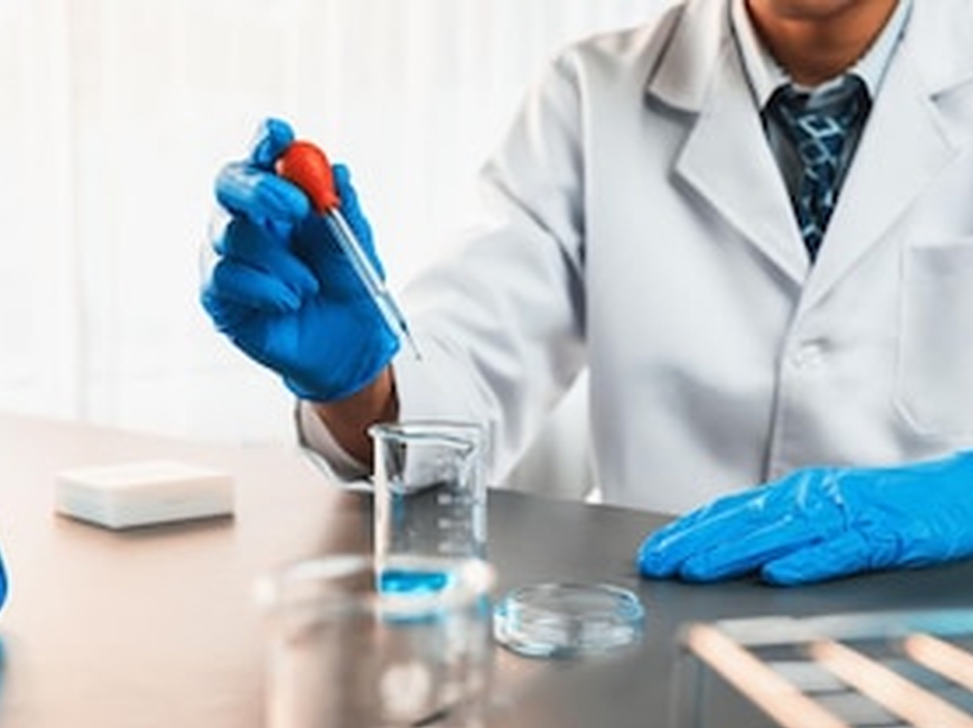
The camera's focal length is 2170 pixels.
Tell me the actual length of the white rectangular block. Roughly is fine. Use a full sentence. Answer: At full length, the white rectangular block measures close to 4 inches.
